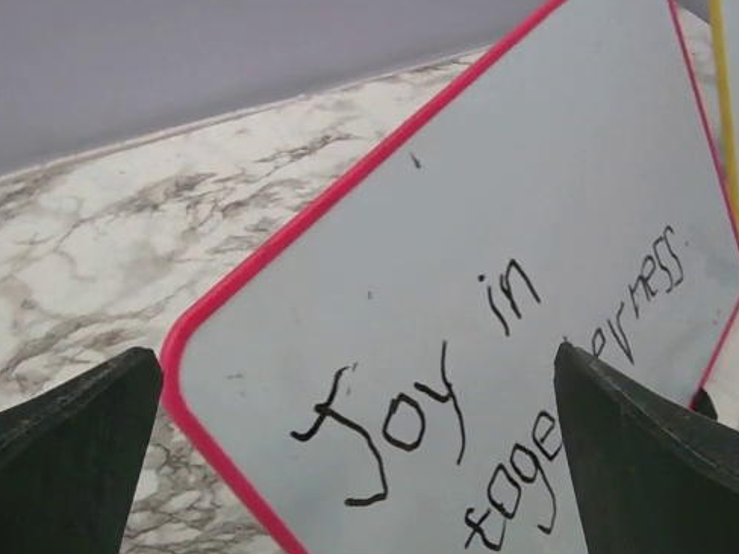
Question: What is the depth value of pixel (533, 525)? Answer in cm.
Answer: Around 32.9 cm.

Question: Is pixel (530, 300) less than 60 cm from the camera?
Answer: Yes.

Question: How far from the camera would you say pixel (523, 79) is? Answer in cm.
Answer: Around 32.7 cm.

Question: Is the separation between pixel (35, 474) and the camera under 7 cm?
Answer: No.

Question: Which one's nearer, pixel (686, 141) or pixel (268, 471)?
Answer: Pixel (268, 471).

